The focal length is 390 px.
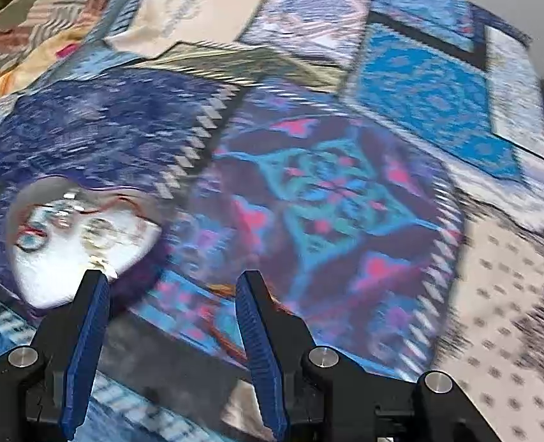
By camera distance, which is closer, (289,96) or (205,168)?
(205,168)

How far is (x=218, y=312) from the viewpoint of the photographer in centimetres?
22.6

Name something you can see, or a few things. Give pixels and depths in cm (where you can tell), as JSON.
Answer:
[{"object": "red cord bracelet", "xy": [115, 201]}, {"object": "box", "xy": [78, 236], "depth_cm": 21.1}]

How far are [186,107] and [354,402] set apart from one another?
0.28m

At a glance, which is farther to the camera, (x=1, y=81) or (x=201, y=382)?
(x=1, y=81)

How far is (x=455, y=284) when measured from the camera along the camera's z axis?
0.824 ft

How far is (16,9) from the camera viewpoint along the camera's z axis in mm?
838

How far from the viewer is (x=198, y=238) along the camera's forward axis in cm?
25.3

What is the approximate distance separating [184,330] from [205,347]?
1.5cm

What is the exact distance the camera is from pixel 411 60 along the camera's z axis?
0.54 meters

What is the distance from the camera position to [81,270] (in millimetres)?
198

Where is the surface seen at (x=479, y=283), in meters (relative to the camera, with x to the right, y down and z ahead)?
(0.150, 0.045, 0.250)

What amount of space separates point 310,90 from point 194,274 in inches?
8.63

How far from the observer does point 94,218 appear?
8.66 inches

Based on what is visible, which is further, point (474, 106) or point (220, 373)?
point (474, 106)

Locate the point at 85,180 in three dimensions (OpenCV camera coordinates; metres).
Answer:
(-0.133, -0.029, 0.261)

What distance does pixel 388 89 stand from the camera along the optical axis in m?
0.49
